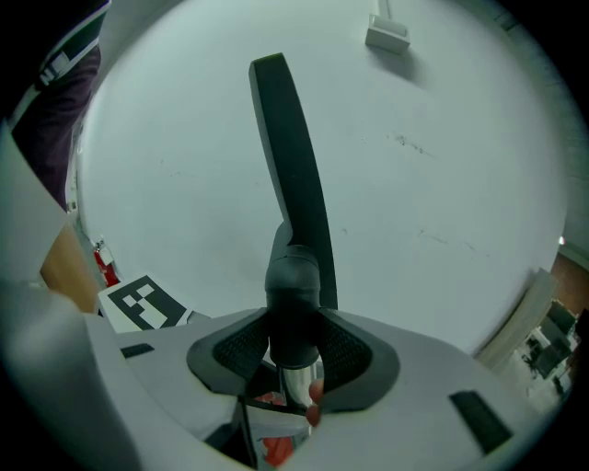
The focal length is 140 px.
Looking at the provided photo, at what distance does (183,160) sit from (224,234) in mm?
224

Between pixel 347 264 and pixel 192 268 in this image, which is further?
pixel 192 268

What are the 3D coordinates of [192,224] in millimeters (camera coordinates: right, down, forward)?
(-279, -30, 327)

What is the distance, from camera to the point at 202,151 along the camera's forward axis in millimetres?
257

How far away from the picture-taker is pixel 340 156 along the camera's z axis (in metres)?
0.215

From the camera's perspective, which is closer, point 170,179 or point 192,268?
point 170,179

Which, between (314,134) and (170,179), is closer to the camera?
(314,134)

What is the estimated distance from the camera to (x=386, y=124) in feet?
0.585

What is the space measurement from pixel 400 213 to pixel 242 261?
36.1 centimetres

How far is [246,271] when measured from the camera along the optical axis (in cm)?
33.6

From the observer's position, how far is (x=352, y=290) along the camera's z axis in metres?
0.295

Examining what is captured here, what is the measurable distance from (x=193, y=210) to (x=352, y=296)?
17.79 inches

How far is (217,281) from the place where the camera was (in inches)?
14.78

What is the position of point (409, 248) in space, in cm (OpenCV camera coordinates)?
(23.6, 2.6, 23.8)

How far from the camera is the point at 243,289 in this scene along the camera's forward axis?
1.185 feet

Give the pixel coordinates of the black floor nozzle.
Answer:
(290, 157)

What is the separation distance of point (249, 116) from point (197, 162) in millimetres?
164

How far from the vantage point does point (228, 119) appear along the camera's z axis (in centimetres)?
22.4
